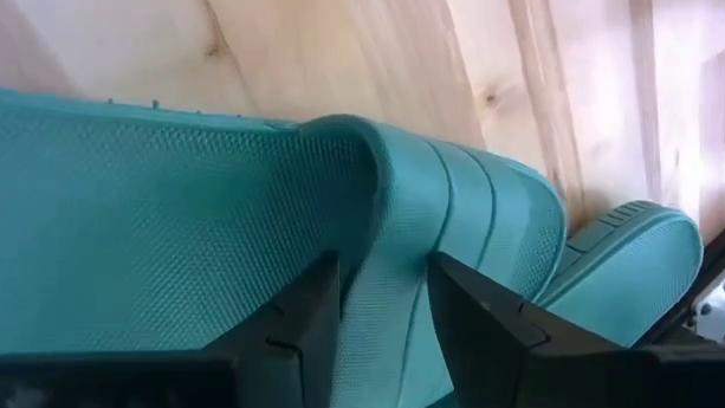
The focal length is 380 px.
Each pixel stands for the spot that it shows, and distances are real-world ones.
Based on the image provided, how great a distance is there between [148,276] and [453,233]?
9.5 cm

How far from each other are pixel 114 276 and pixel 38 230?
0.076 feet

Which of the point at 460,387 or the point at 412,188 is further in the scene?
the point at 412,188

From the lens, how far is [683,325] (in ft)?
0.851

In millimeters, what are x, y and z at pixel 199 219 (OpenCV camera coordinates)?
(-51, 5, 120)

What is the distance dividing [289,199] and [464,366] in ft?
0.245

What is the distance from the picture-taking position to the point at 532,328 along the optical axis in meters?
0.064

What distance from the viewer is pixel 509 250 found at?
14.3 cm

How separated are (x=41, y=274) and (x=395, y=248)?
10.1 centimetres

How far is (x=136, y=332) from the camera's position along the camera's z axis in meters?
0.120

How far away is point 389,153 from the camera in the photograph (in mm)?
105

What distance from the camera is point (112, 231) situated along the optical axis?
0.365ft

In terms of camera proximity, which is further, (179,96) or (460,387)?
(179,96)

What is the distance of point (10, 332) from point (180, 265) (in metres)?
0.048

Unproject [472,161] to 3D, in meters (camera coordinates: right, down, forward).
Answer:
(0.037, -0.014, 0.129)

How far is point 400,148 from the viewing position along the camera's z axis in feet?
0.358

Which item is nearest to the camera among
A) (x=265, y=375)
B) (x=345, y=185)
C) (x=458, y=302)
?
(x=265, y=375)

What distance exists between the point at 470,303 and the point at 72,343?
11.7 centimetres

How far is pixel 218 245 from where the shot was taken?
0.406 ft

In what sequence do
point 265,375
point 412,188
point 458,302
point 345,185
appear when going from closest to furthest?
point 265,375, point 458,302, point 412,188, point 345,185

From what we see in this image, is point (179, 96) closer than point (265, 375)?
No

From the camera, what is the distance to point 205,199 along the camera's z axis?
119mm

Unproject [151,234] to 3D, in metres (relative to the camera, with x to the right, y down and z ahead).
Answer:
(-0.064, 0.009, 0.116)
